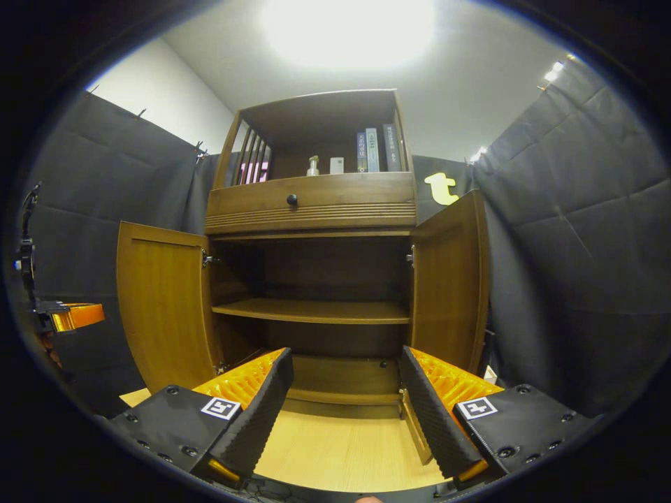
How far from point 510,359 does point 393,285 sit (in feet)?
2.500

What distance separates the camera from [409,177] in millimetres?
491

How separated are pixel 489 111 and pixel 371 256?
157.4 centimetres

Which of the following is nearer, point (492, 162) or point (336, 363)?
point (336, 363)

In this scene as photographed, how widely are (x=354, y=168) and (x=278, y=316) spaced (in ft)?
2.237

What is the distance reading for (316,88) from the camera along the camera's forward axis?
1.337 m

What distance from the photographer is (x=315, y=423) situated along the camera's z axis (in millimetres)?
467

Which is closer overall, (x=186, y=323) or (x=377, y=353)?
(x=186, y=323)

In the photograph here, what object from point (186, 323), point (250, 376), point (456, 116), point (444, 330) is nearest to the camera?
point (250, 376)

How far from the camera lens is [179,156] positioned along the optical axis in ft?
3.232

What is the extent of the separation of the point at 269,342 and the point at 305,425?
1.527 ft

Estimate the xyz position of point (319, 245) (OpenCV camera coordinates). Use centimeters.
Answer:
(-6.3, -2.6, 86.4)

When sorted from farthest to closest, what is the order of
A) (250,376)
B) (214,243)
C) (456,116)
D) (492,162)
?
(456,116) > (492,162) > (214,243) > (250,376)

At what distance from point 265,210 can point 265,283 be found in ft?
1.515

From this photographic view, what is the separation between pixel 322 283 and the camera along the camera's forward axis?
858 millimetres

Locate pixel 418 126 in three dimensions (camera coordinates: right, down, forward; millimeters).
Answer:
(595, -1062, 1344)

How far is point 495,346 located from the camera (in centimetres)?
85.2

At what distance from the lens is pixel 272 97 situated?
1427mm

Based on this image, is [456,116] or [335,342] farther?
[456,116]

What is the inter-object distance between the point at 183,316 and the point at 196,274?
0.133m

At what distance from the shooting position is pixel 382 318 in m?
0.463

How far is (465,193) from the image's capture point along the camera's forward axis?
1245mm

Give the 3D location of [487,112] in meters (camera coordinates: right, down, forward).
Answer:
(1.103, -1.194, 1.072)
